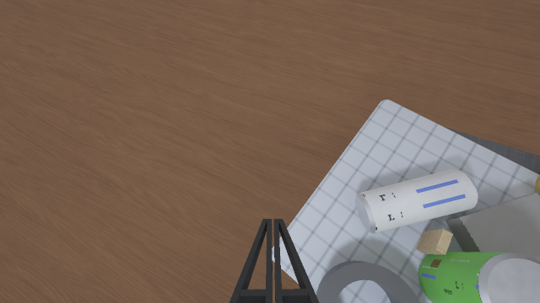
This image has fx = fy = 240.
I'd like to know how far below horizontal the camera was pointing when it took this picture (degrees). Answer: 67 degrees
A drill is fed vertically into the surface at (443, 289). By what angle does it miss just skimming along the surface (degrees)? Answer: 0 degrees
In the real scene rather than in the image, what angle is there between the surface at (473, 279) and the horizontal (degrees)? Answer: 90 degrees
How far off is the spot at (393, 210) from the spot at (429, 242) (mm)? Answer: 58 mm
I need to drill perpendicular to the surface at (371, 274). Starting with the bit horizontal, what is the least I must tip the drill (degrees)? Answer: 90 degrees
